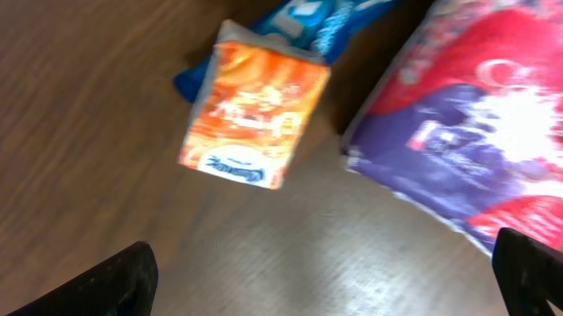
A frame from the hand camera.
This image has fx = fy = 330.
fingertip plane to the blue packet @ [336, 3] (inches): 4.6
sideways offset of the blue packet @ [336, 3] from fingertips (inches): 0.4 right
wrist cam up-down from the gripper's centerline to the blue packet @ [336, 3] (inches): 2.6 up
